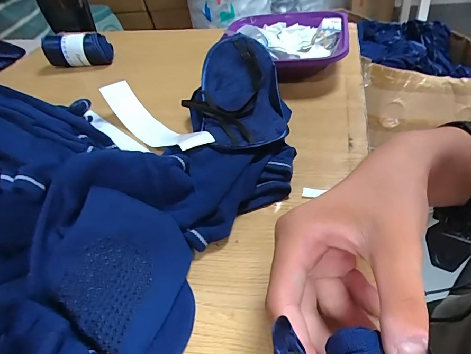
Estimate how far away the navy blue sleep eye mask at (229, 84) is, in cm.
36.0
